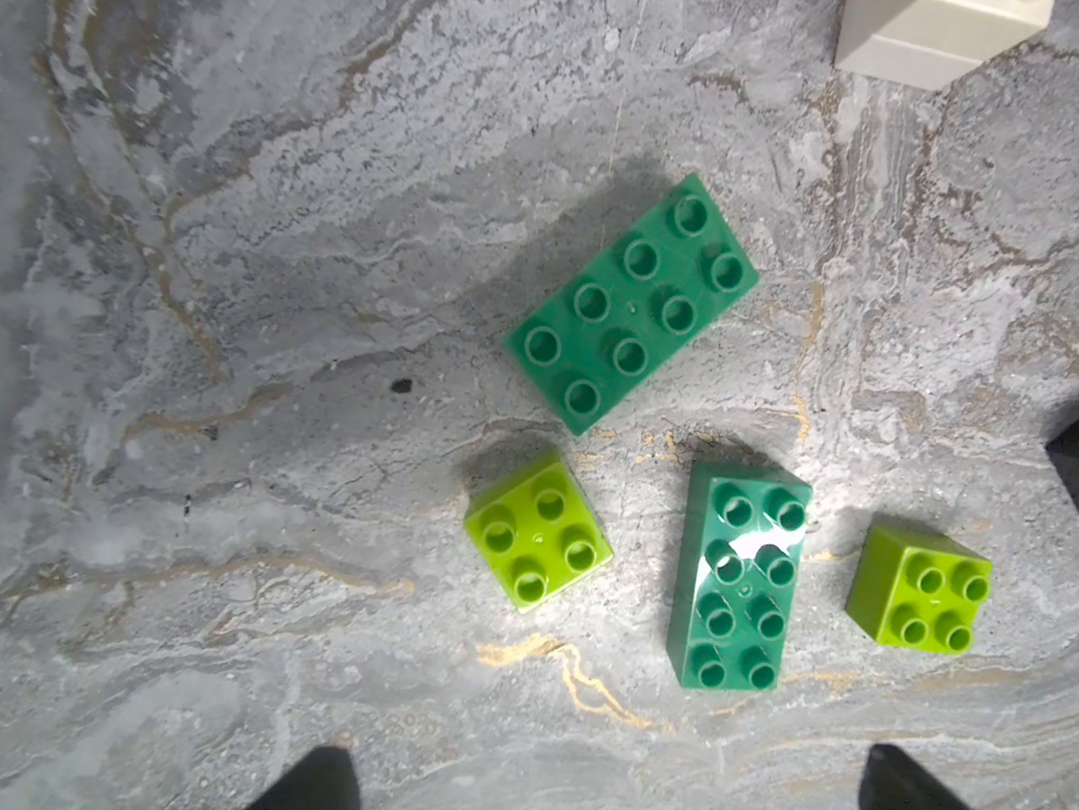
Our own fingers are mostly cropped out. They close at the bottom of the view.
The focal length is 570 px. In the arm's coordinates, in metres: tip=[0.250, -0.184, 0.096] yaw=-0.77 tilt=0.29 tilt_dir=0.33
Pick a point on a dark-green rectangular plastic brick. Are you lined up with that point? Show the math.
Dark-green rectangular plastic brick: at (674, 272)
Going straight down, the gripper lands at: (574, 579)
Error right in the picture ≈ 0.025 m
Error up in the picture ≈ 0.084 m
Picture right, in the arm's axes = (cos(yaw), sin(yaw)) = (cos(-0.77), sin(-0.77)) = (0.718, -0.696)
Picture up, in the arm's axes = (-sin(yaw), cos(yaw)) = (0.696, 0.718)
Move = error right * picture right + error up * picture up = 0.025 * (0.718, -0.696) + 0.084 * (0.696, 0.718) = (0.076, 0.043) m
Goal = tip + move = (0.250, -0.184) + (0.076, 0.043) = (0.326, -0.141) m
Length of the move = sqrt(0.076^2 + 0.043^2) = 0.087 m
Lined up (within 0.02 m)? 0.087 >= 0.02, so no
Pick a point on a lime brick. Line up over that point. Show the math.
Lime brick: at (534, 532)
Going straight down, the gripper lands at: (574, 579)
Error right in the picture ≈ -0.012 m
Error up in the picture ≈ 0.021 m
Picture right, in the arm's axes = (cos(yaw), sin(yaw)) = (cos(-0.77), sin(-0.77)) = (0.718, -0.696)
Picture up, in the arm's axes = (-sin(yaw), cos(yaw)) = (0.696, 0.718)
Move = error right * picture right + error up * picture up = -0.012 * (0.718, -0.696) + 0.021 * (0.696, 0.718) = (0.006, 0.023) m
Goal = tip + move = (0.250, -0.184) + (0.006, 0.023) = (0.256, -0.161) m
Length of the move = sqrt(0.006^2 + 0.023^2) = 0.024 m
Lined up to begin with (within 0.02 m)? 0.024 >= 0.02, so no
